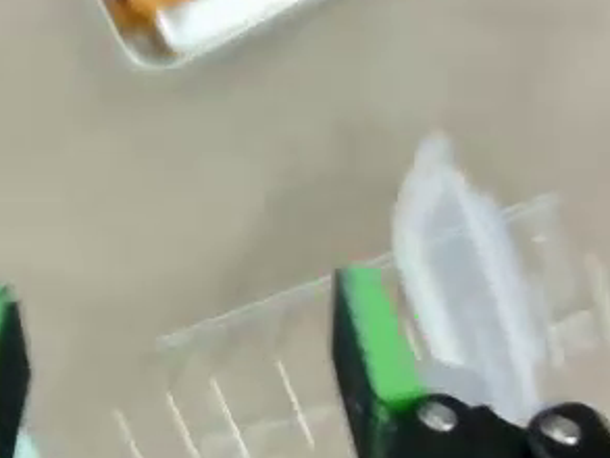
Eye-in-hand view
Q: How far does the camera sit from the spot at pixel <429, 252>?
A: 17.2 inches
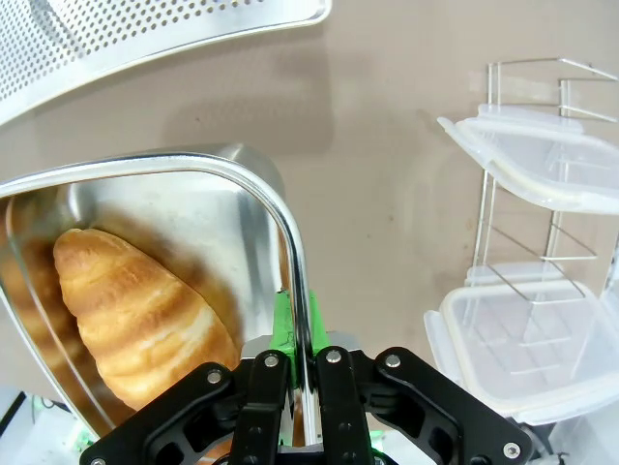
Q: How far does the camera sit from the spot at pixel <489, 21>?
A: 10.1 inches
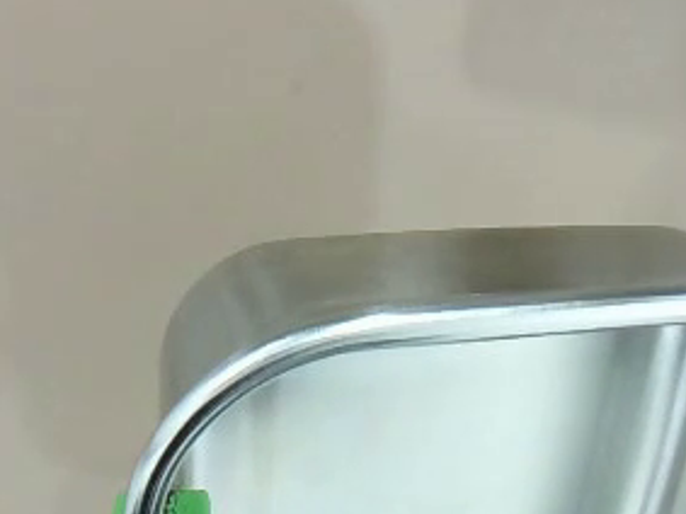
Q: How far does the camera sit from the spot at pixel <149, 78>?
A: 12.1 inches
